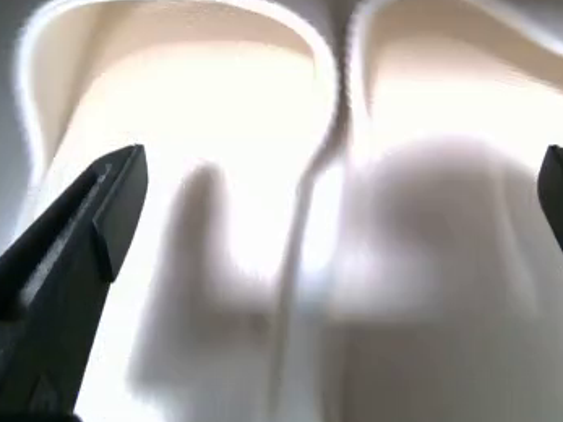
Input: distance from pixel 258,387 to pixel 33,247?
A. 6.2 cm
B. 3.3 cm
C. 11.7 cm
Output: A
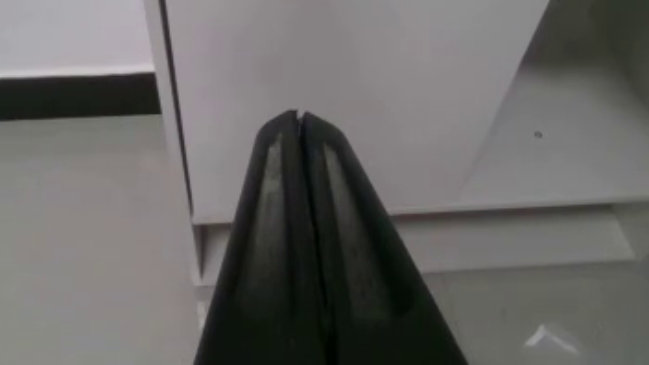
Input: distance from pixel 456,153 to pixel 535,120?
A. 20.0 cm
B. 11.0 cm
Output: A
